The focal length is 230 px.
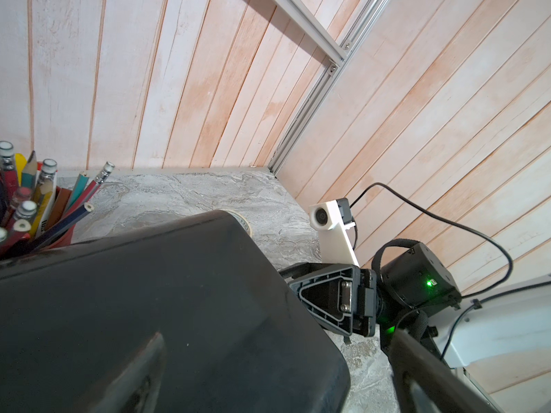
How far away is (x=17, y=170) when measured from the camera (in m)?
0.15

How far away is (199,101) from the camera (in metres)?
0.48

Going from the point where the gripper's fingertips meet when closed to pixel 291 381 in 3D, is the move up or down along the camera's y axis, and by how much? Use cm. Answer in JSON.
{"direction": "down", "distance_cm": 5.0}

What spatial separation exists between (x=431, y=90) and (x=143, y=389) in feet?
2.41

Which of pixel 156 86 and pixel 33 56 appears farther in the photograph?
pixel 156 86

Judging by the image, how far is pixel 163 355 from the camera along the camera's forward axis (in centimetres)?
9.2

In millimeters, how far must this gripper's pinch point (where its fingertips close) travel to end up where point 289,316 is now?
85

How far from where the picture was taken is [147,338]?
0.12m

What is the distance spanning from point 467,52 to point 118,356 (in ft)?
2.53

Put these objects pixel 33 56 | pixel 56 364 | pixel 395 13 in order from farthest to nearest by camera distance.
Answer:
pixel 395 13 > pixel 33 56 > pixel 56 364

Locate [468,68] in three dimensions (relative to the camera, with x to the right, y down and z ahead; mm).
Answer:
(442, -297, 534)

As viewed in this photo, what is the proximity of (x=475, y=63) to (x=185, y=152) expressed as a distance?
684 millimetres

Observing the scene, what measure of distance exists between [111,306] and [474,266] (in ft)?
2.46

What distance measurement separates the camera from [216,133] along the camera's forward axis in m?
0.56

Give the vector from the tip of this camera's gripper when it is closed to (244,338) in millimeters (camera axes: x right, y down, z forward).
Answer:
(-20, 25, 50)

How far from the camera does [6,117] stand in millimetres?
301

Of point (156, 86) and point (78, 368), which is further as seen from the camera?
point (156, 86)

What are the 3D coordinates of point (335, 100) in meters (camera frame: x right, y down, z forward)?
(0.181, -0.297, 0.699)

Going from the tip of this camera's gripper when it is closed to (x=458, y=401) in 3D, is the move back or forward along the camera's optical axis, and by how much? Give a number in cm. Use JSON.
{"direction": "back", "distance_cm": 3.5}

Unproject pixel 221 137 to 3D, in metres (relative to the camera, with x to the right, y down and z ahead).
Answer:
(-0.136, -0.161, 0.582)

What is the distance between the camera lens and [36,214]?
144 mm

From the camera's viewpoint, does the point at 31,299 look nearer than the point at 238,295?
Yes

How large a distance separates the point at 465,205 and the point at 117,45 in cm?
76.4

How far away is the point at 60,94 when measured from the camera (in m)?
0.33

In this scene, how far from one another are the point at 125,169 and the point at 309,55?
50.4 cm

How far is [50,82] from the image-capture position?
1.015ft

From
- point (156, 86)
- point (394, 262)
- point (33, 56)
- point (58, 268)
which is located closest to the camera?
point (58, 268)
